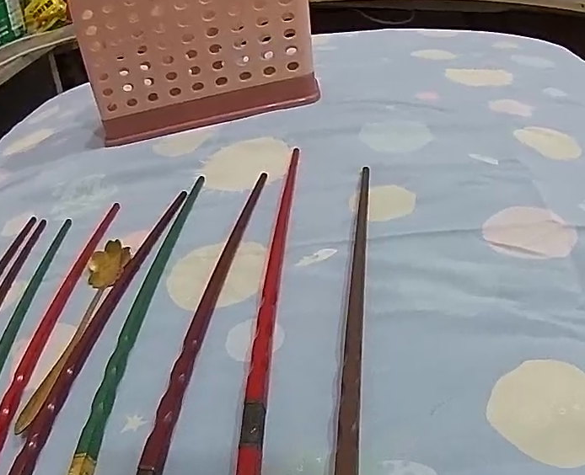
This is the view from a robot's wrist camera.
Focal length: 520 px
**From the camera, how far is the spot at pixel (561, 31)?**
The camera is 85.2 centimetres from the spot at pixel (561, 31).

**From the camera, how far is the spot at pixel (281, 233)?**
The camera is 26.7 centimetres from the spot at pixel (281, 233).

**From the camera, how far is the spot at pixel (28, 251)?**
The camera is 31.4 centimetres from the spot at pixel (28, 251).

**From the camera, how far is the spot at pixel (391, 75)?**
The camera is 46.0 centimetres from the spot at pixel (391, 75).

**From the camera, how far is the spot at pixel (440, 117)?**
The camera is 36.5 centimetres from the spot at pixel (440, 117).

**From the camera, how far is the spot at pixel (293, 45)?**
The camera is 40.0 centimetres from the spot at pixel (293, 45).

